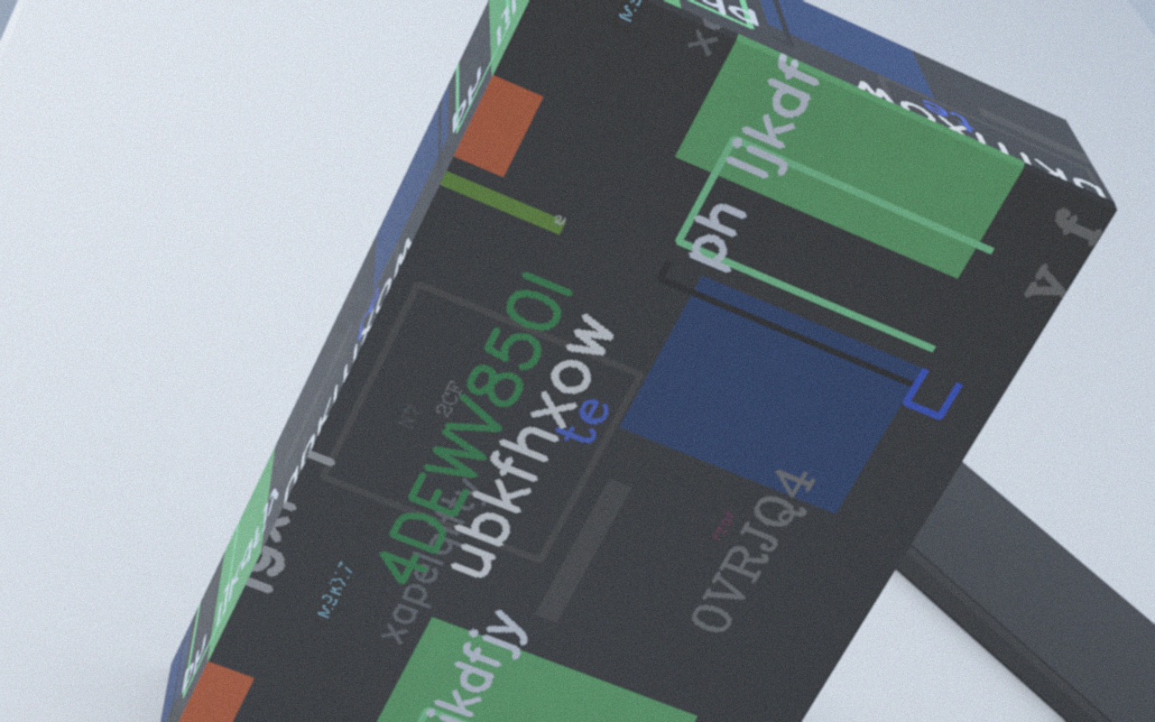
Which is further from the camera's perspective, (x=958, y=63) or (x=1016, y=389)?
(x=958, y=63)

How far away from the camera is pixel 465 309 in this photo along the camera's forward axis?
397 millimetres

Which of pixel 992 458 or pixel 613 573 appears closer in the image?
pixel 613 573

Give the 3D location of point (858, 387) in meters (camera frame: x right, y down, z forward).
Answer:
(0.046, 0.004, 0.406)

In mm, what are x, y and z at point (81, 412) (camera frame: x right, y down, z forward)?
(-107, 11, 534)

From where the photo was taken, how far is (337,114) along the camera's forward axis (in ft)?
2.451

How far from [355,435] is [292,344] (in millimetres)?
203

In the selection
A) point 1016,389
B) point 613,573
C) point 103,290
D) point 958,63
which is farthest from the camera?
point 958,63

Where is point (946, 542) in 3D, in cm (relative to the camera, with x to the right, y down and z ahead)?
(9.8, 4.8, 65.9)

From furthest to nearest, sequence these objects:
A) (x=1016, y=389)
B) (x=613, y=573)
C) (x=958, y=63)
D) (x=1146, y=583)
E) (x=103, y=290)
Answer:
(x=958, y=63) → (x=1016, y=389) → (x=1146, y=583) → (x=103, y=290) → (x=613, y=573)

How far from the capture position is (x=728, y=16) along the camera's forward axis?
0.384m

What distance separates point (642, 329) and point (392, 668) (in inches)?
3.02

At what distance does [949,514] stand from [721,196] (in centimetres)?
30.5

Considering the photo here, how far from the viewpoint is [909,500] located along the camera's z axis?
0.417 metres

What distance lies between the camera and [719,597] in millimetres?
424

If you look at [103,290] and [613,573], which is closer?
[613,573]

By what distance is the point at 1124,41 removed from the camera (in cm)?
136.0

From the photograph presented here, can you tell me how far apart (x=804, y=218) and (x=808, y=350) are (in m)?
0.023

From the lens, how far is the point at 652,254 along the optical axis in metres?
0.394

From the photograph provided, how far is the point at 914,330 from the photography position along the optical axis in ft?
1.319

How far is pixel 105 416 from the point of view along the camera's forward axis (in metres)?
0.537

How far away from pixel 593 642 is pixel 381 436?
0.177 feet

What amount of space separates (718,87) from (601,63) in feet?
0.061
